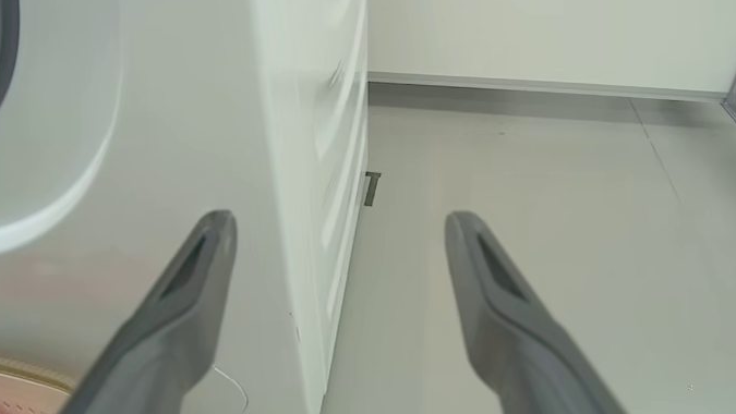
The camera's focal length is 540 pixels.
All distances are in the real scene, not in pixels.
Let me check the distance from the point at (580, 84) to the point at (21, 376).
~79.7 cm.
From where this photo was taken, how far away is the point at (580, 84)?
~83.7 cm.
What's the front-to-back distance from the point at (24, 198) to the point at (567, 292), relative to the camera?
~30.5 cm.
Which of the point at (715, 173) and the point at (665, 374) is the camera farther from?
The point at (715, 173).
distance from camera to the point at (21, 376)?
~36.6 cm.
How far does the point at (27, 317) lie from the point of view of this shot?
~37.2 cm.
